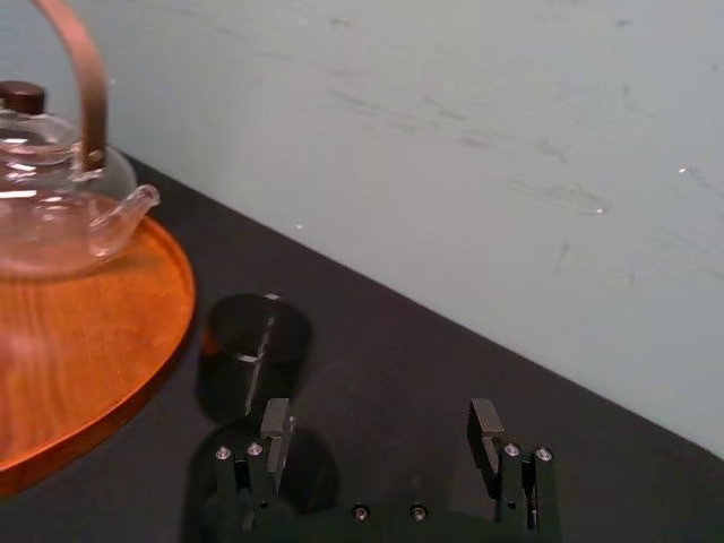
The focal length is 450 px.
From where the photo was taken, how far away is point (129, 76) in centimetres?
52.0

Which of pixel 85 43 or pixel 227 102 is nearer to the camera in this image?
pixel 85 43

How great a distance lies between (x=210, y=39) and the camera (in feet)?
1.510

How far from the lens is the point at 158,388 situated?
28.0 cm

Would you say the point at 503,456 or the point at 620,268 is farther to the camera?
the point at 620,268

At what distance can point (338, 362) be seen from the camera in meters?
0.352

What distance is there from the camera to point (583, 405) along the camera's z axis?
0.401m

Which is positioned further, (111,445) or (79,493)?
(111,445)

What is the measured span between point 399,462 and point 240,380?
0.117 metres

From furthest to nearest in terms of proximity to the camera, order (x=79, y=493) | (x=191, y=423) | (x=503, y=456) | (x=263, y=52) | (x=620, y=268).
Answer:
(x=263, y=52), (x=620, y=268), (x=191, y=423), (x=79, y=493), (x=503, y=456)

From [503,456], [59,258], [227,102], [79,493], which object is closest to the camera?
[503,456]

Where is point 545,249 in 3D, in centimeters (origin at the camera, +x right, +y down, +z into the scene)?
(16.5, -2.6, 40.5)

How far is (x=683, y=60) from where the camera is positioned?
321 millimetres

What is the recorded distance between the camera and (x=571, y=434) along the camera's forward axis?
363mm

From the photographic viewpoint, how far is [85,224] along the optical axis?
0.313m

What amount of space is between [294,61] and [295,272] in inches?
8.11

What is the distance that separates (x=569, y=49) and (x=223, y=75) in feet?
1.102

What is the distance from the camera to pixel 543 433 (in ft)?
1.159

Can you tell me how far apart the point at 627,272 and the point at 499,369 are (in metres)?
0.140

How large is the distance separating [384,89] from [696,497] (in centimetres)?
42.6

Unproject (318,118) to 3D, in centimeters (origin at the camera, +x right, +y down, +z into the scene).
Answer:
(-4.6, -16.0, 44.4)

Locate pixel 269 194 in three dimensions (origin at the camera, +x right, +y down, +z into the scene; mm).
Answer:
(-106, -94, 498)

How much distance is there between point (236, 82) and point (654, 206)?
41.3 centimetres
